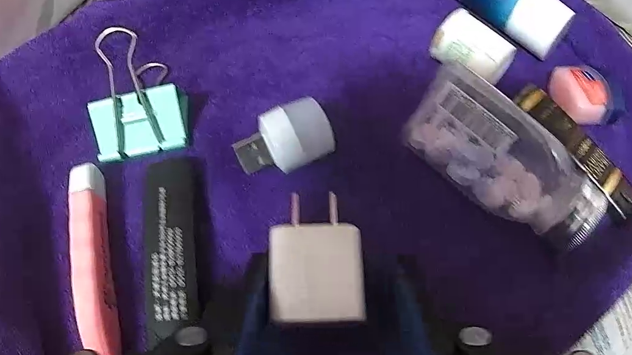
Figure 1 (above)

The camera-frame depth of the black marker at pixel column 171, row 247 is 11.7 cm.
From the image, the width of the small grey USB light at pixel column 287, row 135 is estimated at 2.3 cm.
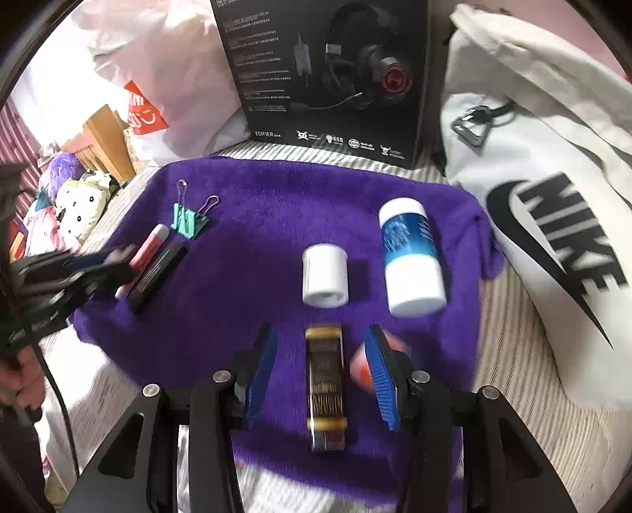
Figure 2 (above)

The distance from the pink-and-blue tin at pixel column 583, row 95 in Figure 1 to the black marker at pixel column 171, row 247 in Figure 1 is 19.1 cm.
